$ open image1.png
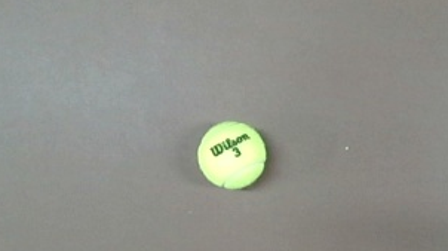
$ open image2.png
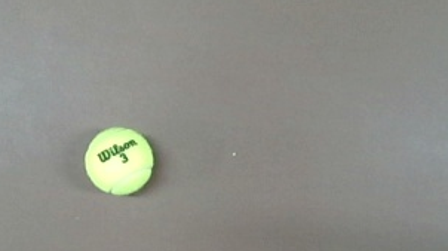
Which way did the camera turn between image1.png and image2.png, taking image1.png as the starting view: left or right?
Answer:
Right.
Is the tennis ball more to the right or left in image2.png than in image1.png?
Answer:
Left.
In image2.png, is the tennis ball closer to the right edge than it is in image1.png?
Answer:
No.
